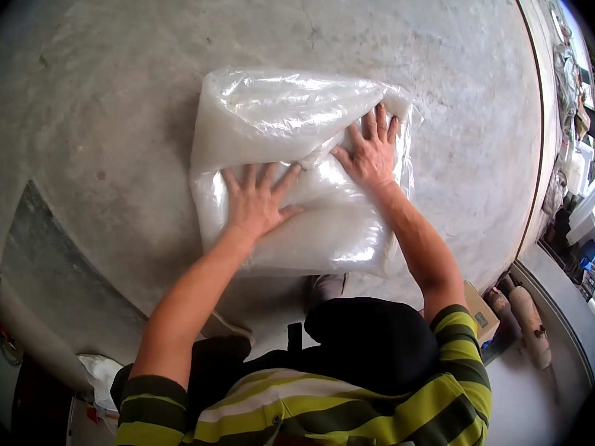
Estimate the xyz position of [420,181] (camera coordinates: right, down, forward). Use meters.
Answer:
(0.318, -0.104, 0.519)

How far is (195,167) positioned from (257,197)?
0.126 m

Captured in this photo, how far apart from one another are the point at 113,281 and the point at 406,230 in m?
0.754

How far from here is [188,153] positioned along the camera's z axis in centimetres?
37.6

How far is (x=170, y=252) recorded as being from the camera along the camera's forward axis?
47.4 centimetres

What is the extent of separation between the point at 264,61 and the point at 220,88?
11.5 centimetres

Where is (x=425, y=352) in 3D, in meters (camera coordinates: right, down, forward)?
(0.168, 0.167, 0.224)

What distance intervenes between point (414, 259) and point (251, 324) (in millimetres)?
550

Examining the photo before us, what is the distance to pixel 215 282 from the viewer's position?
1.117ft

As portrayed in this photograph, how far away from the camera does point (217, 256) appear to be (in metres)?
0.367

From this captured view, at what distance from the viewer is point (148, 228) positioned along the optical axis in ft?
1.422

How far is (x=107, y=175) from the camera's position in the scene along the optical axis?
1.158 feet

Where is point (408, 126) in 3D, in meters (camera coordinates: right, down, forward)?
(0.244, -0.209, 0.424)

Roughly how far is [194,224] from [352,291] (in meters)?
0.491

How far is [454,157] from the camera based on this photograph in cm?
49.8

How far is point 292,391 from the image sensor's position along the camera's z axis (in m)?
0.218

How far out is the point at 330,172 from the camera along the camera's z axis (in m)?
0.419

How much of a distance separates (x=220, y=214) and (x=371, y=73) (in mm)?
413
